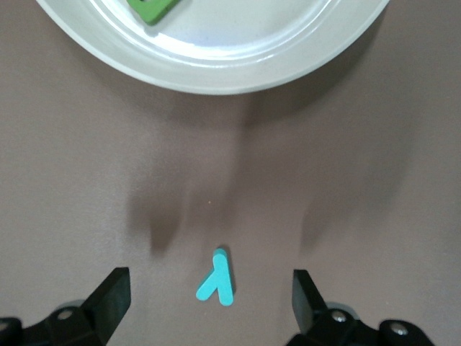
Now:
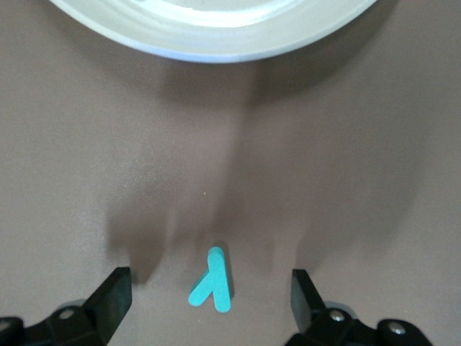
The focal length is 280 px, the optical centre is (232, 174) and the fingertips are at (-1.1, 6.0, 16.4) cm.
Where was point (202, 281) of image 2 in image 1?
[208, 278]
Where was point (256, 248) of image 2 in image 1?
[255, 249]
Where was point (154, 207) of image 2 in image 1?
[165, 214]
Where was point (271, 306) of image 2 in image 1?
[271, 300]
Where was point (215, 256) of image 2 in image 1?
[219, 256]
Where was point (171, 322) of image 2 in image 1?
[180, 314]
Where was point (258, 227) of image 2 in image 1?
[257, 230]
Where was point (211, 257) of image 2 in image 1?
[216, 258]
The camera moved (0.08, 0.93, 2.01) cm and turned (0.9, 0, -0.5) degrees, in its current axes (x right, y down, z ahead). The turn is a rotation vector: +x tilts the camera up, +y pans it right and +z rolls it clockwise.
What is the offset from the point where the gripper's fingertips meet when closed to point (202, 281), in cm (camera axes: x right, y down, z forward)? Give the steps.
Same point in image 1: (208, 278)
Lens distortion: small
With the camera's turn undone = (208, 278) rotated by (-0.9, 0, 0.5) degrees = (207, 283)
Disparity in x = 207 - 202 = 5 px, too small to triangulate
Depth by eye: about 14.9 cm
Right of the camera = (x - centre x) * depth / focal length = (202 - 232) * 14.9 / 280 = -1.6 cm
Down from the camera = (y - centre y) * depth / focal length = (281 - 174) * 14.9 / 280 = 5.7 cm
From the fingertips = (right, down, depth) - fingertips = (-1.6, 5.7, 14.9) - (-1.1, 6.0, 16.4) = (-0.5, -0.3, -1.5) cm
If I closed now, would that point be between the fingertips? yes
